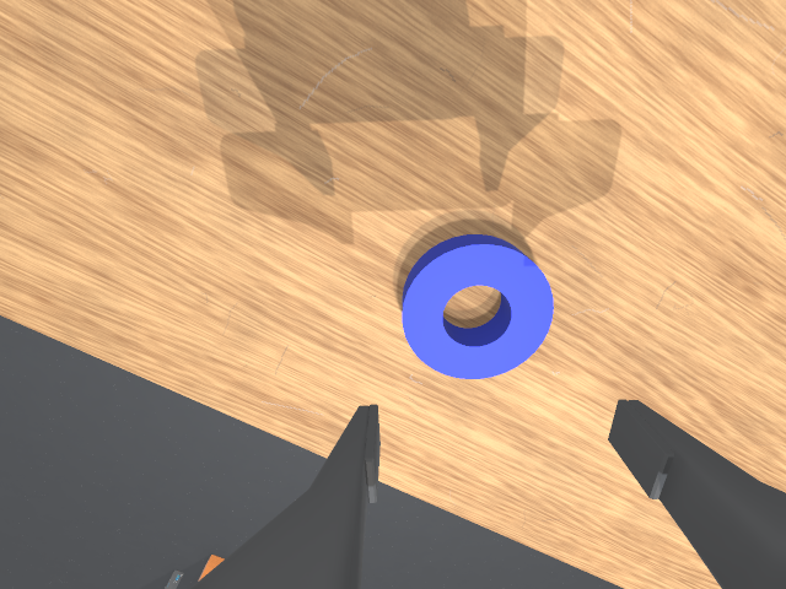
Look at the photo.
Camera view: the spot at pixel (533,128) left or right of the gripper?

That's right.

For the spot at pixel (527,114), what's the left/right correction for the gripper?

It comes to 2.8 centimeters right.

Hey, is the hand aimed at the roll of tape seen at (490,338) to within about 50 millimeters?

yes

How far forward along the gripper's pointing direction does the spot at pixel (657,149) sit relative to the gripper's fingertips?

9.1 centimeters in the pointing direction.

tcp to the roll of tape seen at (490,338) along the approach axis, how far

7.7 centimeters in the pointing direction.

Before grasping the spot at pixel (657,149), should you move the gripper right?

yes

